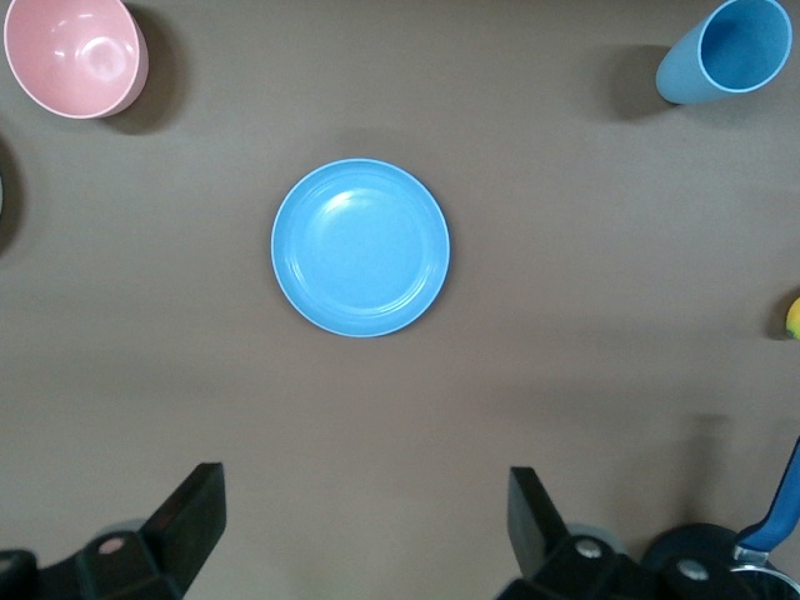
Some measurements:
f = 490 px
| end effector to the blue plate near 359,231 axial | 40.0 cm |
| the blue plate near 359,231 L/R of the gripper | left |
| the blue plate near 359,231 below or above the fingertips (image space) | above |
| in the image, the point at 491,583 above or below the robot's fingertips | below |
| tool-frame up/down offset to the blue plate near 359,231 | 9.4 cm up |
